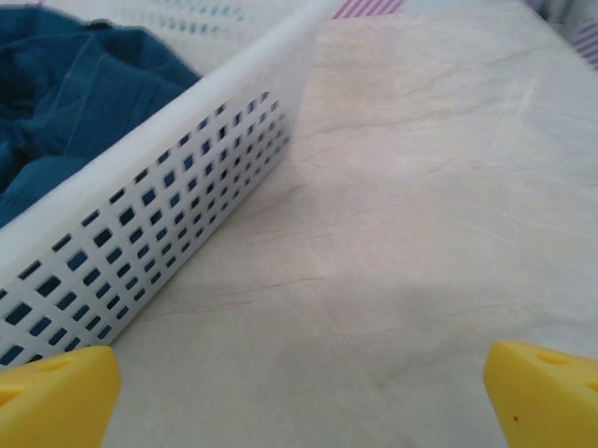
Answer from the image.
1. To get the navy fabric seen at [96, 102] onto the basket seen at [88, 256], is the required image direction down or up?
down
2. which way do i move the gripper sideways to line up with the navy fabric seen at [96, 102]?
left
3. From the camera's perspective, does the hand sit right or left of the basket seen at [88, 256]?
right
